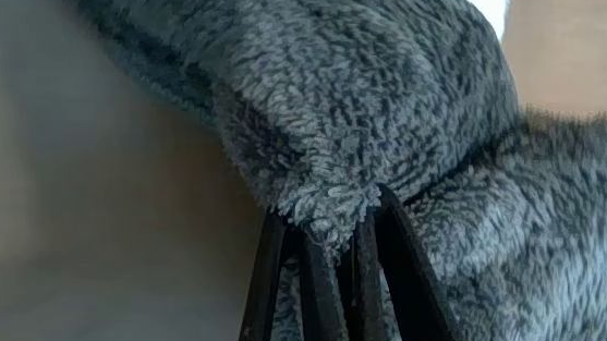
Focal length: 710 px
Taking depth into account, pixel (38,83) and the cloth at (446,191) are 9.2 cm apart.
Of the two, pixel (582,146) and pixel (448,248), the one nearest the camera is pixel (448,248).
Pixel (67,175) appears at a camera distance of 16.1 cm.
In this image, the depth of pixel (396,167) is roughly 14.3 cm.
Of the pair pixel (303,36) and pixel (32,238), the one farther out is pixel (32,238).
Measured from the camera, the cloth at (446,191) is 15.9 cm away.
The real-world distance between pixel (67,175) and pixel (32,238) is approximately 1.6 cm.
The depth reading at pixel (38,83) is 15.5 cm.
